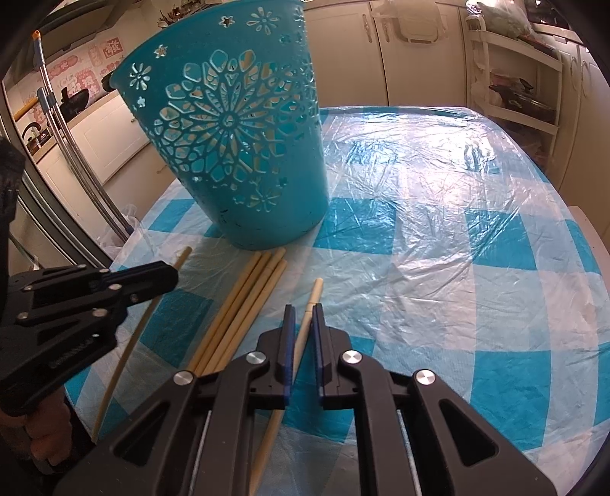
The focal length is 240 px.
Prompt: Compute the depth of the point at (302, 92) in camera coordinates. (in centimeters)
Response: 10.5 cm.

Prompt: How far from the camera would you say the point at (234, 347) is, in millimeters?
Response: 125 mm.

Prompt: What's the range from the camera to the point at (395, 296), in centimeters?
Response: 12.4 cm.

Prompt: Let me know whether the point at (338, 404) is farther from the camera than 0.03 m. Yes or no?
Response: Yes.

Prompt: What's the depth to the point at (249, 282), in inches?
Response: 6.0 in.

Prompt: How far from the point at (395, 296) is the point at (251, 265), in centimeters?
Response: 9.8 cm.

